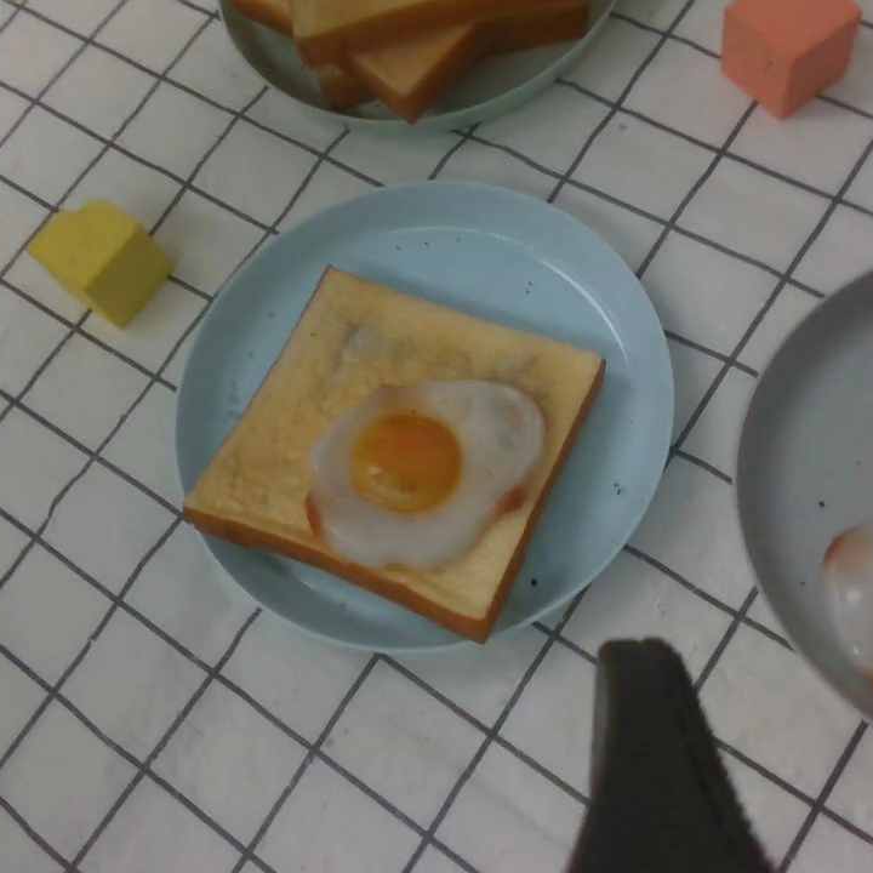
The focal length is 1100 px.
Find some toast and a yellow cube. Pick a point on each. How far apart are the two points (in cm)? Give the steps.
Toast: at (375, 337), depth ≈ 41.5 cm
Yellow cube: at (95, 250), depth ≈ 44.0 cm
Gap in the image plane ≈ 11.9 cm
Depth gap = 44.0 - 41.5 = 2.5 cm
Straight-line distance = sqrt(gap in the image plane^2 + depth gap^2) = sqrt(11.9^2 + 2.5^2) = 12.2 cm
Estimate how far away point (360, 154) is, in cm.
47.3
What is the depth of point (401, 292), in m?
0.421
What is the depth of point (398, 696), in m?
0.384
